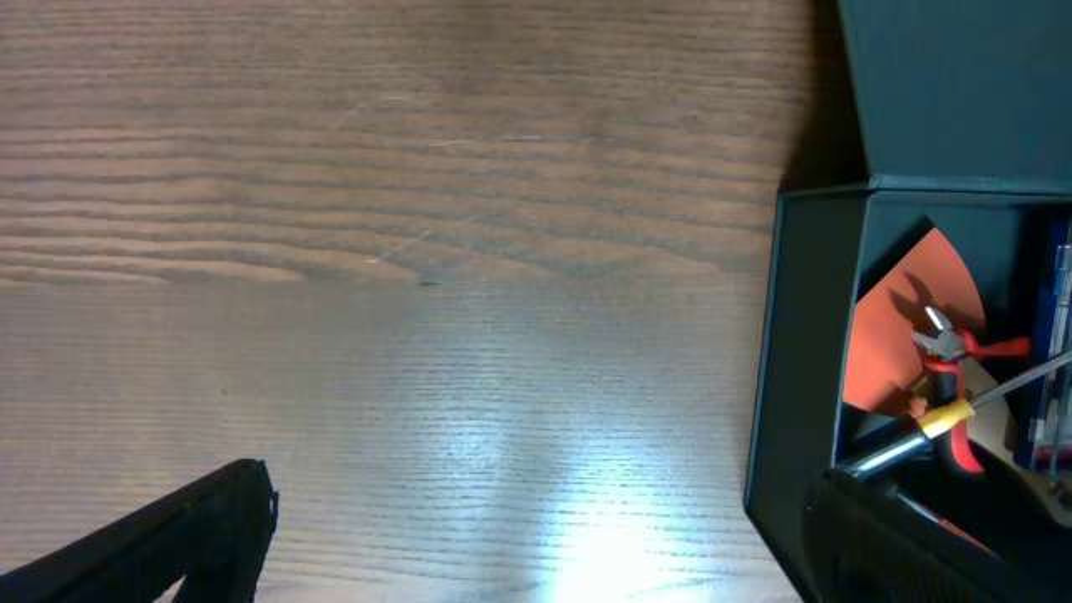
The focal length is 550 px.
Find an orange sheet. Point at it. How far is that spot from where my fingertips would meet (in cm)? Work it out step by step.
Where the fingertips would meet: pixel (534, 494), depth ≈ 9.5 cm
Orange sheet: pixel (928, 278), depth ≈ 27.4 cm
Ahead = object depth - fingertip depth = 27.4 - 9.5 = 17.9 cm
Right of the fingertips ≈ 19.9 cm
Down from the fingertips ≈ -4.6 cm
Straight-line distance = √(ahead² + right² + down²) = √(17.9² + 19.9² + (-4.6)²) = 27.2 cm
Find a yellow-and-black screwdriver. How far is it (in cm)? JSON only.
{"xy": [910, 443], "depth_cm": 26.3}
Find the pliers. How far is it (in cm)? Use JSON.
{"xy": [955, 344], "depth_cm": 25.7}
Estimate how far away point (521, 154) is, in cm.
28.0
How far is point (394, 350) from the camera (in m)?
0.297
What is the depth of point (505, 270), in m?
0.290
